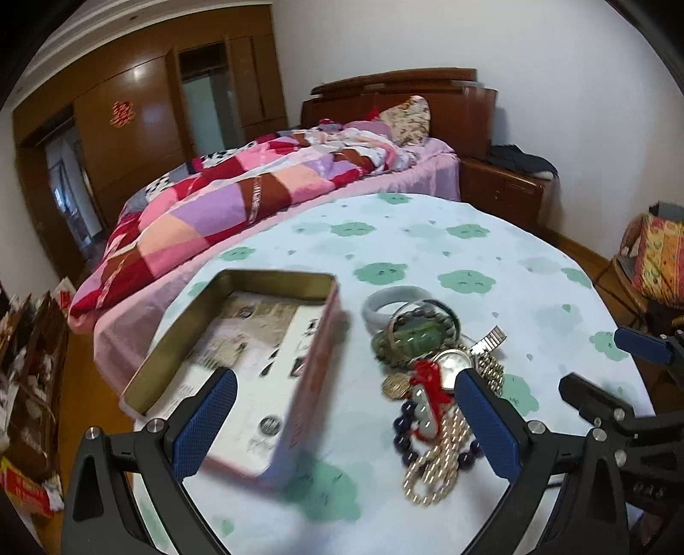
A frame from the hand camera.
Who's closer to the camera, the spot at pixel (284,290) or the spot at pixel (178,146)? The spot at pixel (284,290).
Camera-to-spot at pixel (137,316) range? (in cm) 61.1 centimetres.
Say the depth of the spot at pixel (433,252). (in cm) 34.2 centimetres.
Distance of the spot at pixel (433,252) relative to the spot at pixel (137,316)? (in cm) 80.2 centimetres.
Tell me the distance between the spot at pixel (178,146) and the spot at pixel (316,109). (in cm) 165.5 centimetres.
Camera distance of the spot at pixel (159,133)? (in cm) 198.1 centimetres.
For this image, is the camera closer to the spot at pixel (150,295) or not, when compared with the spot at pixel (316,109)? Yes.
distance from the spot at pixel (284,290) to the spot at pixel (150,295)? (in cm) 61.9 centimetres.
